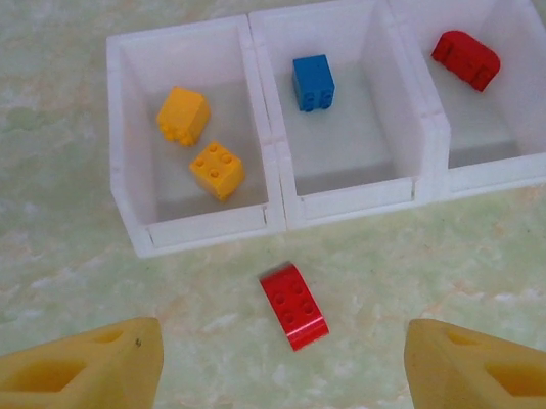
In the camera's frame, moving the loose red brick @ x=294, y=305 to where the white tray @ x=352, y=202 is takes 0.046 m right, 0.079 m up and 0.009 m forward.
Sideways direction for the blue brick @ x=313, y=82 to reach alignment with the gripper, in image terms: left.
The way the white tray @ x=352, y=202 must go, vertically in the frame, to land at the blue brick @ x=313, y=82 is up.
